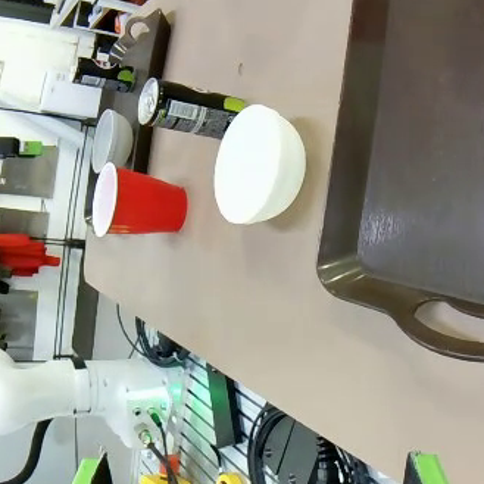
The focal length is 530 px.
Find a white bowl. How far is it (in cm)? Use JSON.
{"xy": [262, 153], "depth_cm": 45.9}
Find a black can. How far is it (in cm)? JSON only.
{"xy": [174, 106], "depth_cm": 52.8}
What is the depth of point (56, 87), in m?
3.56
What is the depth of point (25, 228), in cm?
391.2
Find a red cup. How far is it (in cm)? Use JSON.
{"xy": [134, 202], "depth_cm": 65.1}
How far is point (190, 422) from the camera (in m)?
0.98
